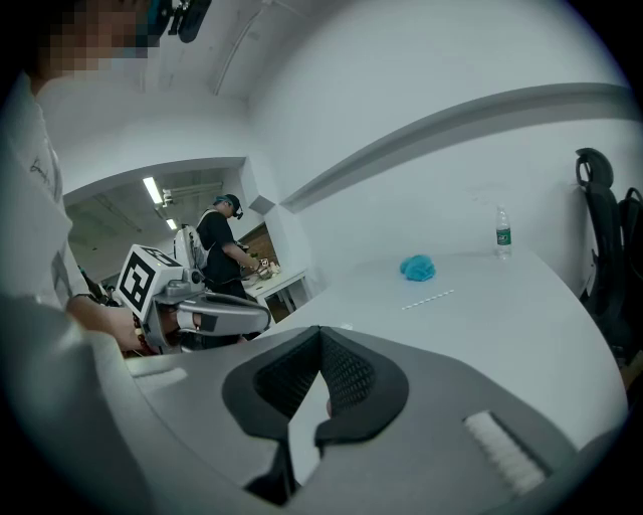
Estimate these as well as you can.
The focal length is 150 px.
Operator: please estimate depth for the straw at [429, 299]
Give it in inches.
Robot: approx. 17.1 in
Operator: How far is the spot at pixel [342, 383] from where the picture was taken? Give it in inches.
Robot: approx. 3.0 in
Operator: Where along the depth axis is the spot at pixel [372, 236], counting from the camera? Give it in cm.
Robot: approx. 110.5 cm
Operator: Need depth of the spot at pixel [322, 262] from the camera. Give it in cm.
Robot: approx. 158.6 cm
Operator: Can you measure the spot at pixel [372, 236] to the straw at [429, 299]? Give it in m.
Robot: approx. 0.728 m
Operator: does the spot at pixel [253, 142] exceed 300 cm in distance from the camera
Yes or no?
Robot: no
